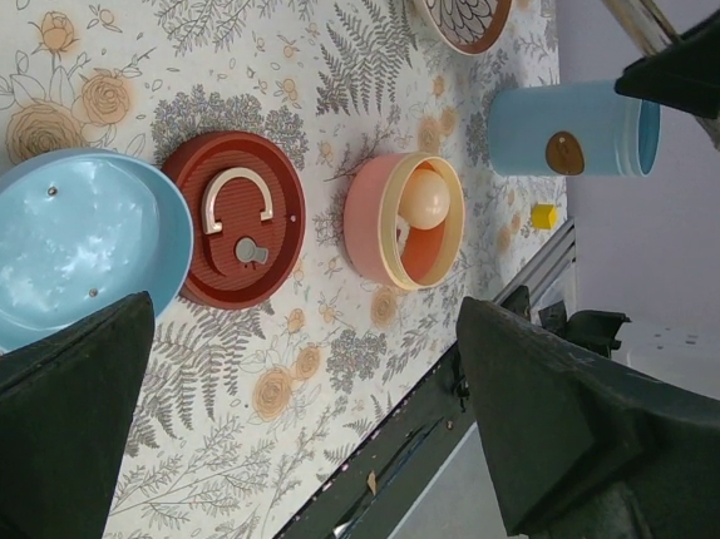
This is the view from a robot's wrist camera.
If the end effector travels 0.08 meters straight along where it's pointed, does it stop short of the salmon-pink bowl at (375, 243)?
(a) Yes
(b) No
a
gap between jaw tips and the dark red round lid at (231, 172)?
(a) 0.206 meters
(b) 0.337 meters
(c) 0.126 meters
a
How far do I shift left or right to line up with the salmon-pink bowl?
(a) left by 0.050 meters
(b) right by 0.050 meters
b
